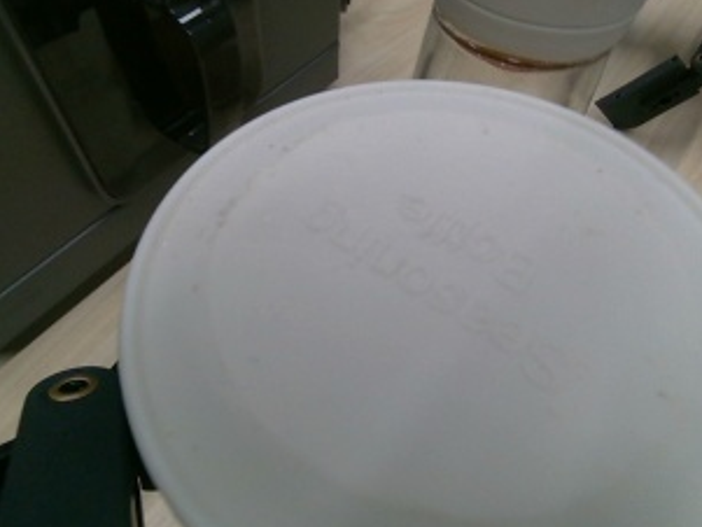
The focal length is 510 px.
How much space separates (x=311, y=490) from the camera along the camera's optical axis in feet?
0.188

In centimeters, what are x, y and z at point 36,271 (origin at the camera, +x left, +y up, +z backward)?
(11.4, -0.3, -17.9)

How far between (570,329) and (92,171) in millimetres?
171

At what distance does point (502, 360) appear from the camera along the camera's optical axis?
0.221 ft

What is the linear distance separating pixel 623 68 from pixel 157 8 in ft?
0.917

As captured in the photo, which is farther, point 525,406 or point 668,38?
point 668,38

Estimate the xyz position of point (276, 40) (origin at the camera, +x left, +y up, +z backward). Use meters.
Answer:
(0.034, 0.100, -0.227)

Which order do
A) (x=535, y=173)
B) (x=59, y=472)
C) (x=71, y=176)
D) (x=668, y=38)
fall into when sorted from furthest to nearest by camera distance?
(x=668, y=38) → (x=71, y=176) → (x=535, y=173) → (x=59, y=472)

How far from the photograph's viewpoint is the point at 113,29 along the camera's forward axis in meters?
0.164

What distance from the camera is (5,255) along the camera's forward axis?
0.551 feet

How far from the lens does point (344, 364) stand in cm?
6.6

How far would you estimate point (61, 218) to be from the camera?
0.590 ft

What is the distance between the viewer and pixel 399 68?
31.0 centimetres

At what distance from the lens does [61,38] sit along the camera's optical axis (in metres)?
0.151

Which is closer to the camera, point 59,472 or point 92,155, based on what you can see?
point 59,472

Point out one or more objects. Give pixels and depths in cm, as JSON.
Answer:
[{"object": "round white lid", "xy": [453, 325], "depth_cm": 7.0}]

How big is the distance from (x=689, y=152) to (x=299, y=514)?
29.0cm

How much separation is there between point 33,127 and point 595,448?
0.565 feet
